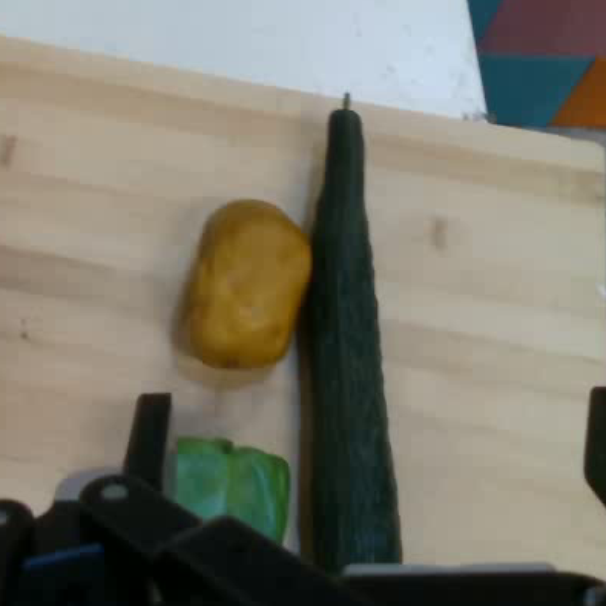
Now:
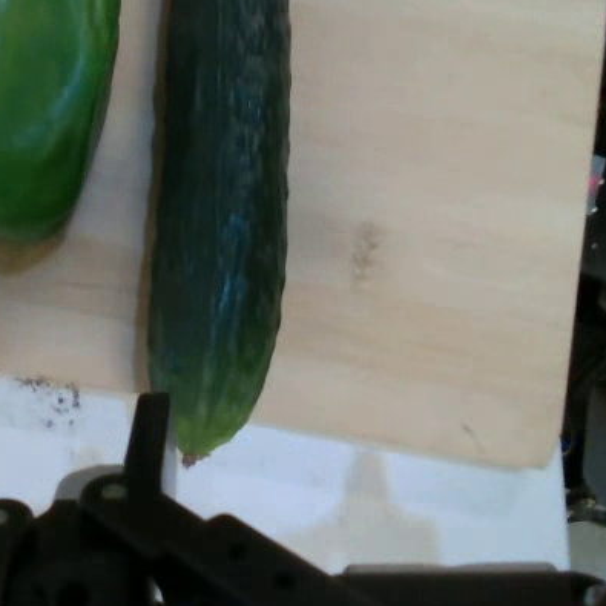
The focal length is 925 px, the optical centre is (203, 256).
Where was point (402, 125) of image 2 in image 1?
[475, 547]
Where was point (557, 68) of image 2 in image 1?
[579, 504]
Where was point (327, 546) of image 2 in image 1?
out of view
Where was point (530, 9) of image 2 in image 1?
[554, 461]
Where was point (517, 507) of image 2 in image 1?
out of view
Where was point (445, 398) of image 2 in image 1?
out of view
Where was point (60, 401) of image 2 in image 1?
out of view
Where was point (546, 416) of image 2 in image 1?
out of view
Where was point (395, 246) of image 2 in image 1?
out of view
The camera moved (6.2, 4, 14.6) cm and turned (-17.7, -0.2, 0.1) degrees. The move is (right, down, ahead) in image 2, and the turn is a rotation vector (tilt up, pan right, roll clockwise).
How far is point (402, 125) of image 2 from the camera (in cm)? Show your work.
In image 1: (475, 547)
Lens distortion: small
With the camera's turn undone = (475, 547) rotated by (17.7, 0.2, -0.1) degrees = (466, 252)
Parallax in y = 252 - 125 = 127 px
Pixels from centre = 252 - 256 = -4 px
Depth = (focal length * move down - pixels from centre * move ahead) / parallax = (925 * 4 - (-4) * 14.6) / 127 = (3700 - (-58.4)) / 127 = 3758.4 / 127 = 29.6 cm
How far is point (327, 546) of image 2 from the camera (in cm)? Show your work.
In image 1: out of view, so can't triangulate
Estimated depth ~ 29.7 cm
